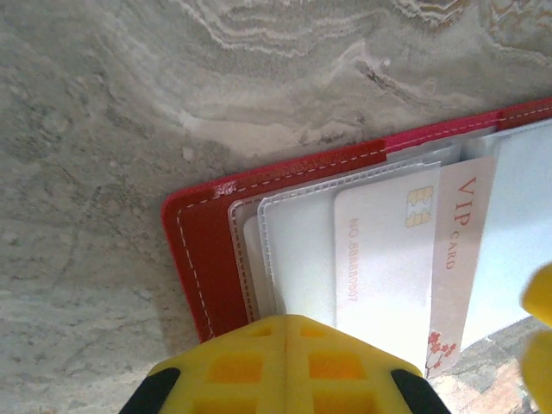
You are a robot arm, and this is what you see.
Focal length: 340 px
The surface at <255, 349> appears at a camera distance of 7.0 cm.
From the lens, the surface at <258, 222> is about 8.0 cm away.
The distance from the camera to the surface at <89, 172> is 6.6 cm.
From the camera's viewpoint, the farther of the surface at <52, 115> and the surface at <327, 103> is the surface at <327, 103>.
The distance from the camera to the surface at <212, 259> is 8.0 cm.
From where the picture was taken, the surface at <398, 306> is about 10.8 cm away.
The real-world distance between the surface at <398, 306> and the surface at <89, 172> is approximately 9.4 cm.
